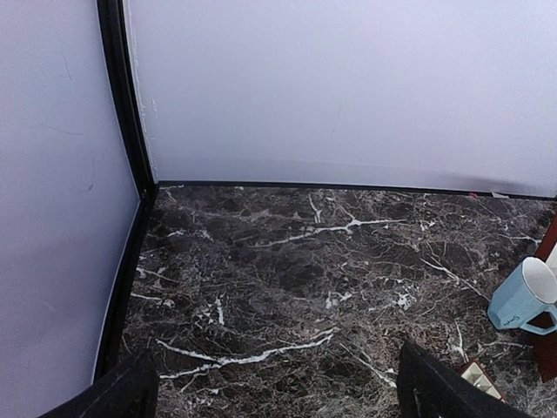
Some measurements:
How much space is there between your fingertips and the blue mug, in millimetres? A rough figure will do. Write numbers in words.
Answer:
four hundred twenty-four millimetres
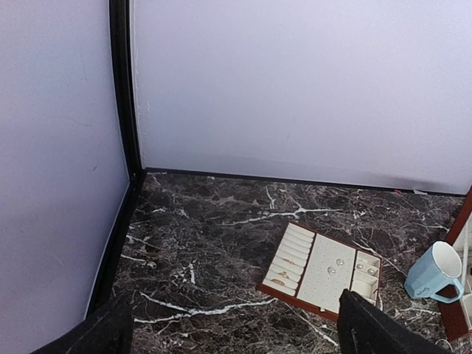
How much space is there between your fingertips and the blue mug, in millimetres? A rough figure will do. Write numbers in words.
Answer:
four hundred twenty-eight millimetres
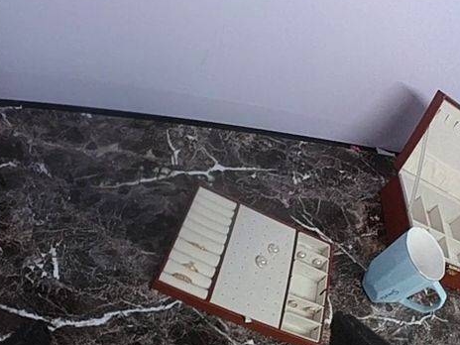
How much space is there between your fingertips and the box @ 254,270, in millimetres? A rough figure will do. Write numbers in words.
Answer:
three hundred fourteen millimetres
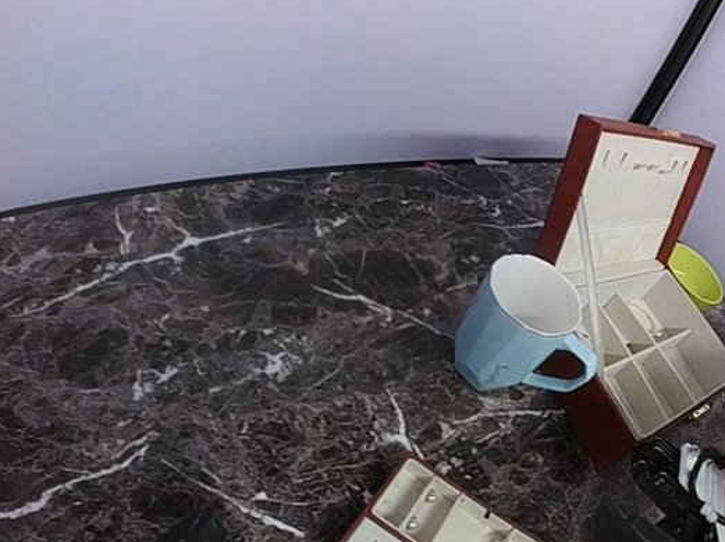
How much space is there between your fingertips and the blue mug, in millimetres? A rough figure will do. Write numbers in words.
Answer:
three hundred nineteen millimetres
